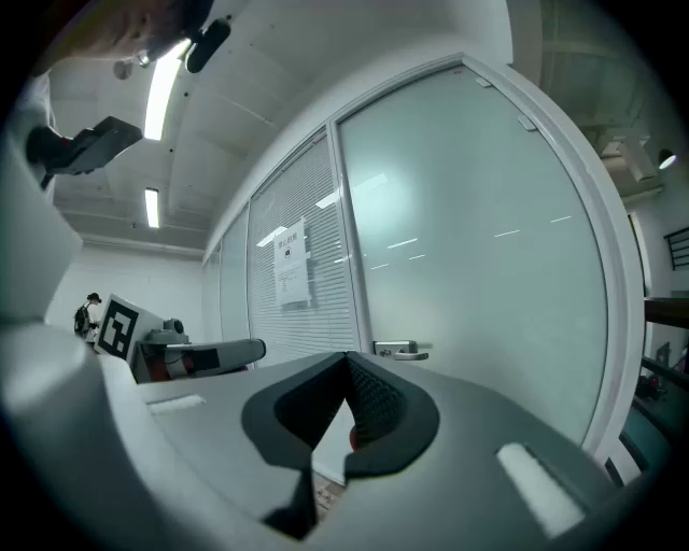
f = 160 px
Check if point 282,214 is closer to camera than the handle at 401,350.
A) No
B) Yes
A
Check if point 220,208 is closer to camera than point 205,264.
A) No
B) Yes
B
Check if point 265,239 is closer to camera than point 313,242.
A) No
B) Yes
A
Check if point 231,177 is closer to camera than point 444,271.
A) Yes
B) No
B
Using depth, how far is point 220,208 from the handle at 401,350?
A) 6529 millimetres
B) 1494 millimetres
C) 3123 millimetres
C
